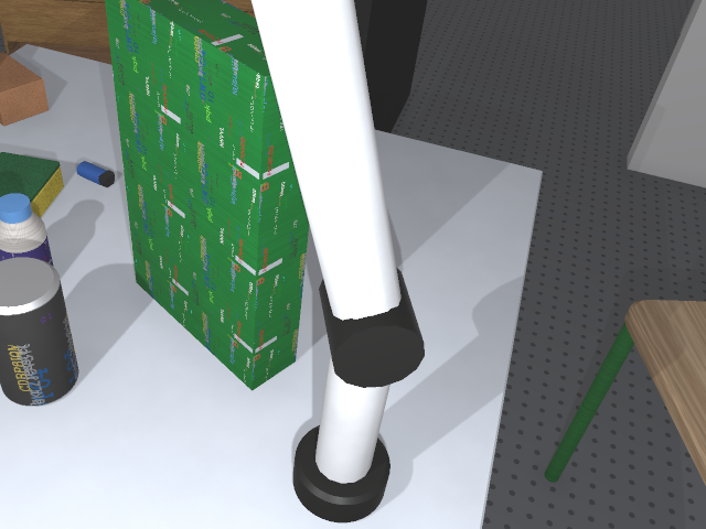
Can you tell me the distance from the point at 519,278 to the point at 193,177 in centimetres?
41.3

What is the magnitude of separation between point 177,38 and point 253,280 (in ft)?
0.626

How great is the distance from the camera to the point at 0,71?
3.102 feet

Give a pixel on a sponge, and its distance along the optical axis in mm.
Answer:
(4, 181), 789 mm

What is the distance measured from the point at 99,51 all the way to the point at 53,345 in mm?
1697

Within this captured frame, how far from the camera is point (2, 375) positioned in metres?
0.593

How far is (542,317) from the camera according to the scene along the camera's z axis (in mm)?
1763

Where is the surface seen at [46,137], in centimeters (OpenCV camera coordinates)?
(-40.0, -16.6, 92.6)

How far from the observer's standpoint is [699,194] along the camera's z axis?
2.258 m

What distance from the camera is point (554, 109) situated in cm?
256.6

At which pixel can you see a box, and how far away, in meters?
(3,88), 0.913 meters

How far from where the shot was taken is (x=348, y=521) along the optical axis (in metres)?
0.571

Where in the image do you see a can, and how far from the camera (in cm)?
(27, 330), 55.6 cm

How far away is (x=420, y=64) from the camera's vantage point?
8.920ft

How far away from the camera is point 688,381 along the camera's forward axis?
3.367ft

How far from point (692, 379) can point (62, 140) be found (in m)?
0.914

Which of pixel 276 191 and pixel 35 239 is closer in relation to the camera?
pixel 276 191

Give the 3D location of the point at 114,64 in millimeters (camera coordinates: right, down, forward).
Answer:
(-195, -163, 582)
